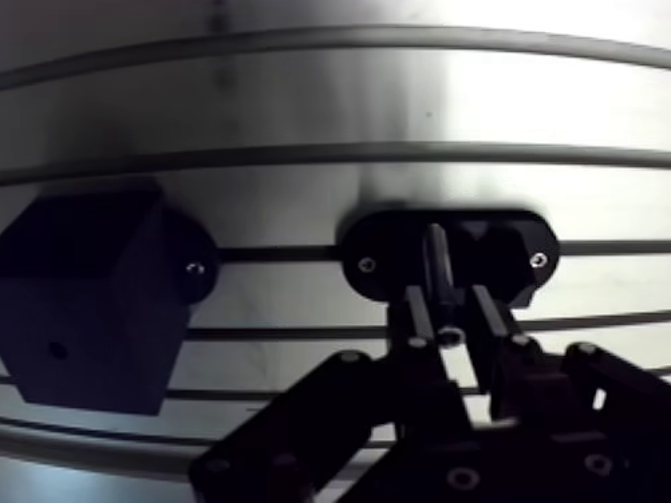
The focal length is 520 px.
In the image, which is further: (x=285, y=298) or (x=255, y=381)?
(x=255, y=381)

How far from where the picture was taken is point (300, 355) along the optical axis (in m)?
0.278

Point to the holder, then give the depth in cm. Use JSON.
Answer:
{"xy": [386, 241], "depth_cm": 22.7}

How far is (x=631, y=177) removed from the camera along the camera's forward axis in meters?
0.216

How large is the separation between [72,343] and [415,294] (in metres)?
0.135

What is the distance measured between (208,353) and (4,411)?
20.2cm

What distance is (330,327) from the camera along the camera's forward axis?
27.2cm

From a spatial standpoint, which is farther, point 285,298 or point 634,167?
point 285,298

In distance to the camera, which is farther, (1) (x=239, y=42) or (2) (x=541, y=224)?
(2) (x=541, y=224)

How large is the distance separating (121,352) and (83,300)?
0.087 ft

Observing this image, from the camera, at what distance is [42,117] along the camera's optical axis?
0.674ft

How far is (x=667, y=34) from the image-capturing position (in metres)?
0.177

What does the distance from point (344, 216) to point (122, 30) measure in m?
0.128

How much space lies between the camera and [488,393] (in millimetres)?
147

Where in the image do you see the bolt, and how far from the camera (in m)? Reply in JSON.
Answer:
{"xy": [437, 268], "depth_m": 0.186}

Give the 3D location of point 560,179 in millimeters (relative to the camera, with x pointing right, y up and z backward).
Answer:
(103, 33, -219)

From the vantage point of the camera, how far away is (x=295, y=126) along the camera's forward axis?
20.9cm

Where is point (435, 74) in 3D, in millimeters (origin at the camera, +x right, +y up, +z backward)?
(40, 72, -196)

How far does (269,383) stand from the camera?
0.955ft
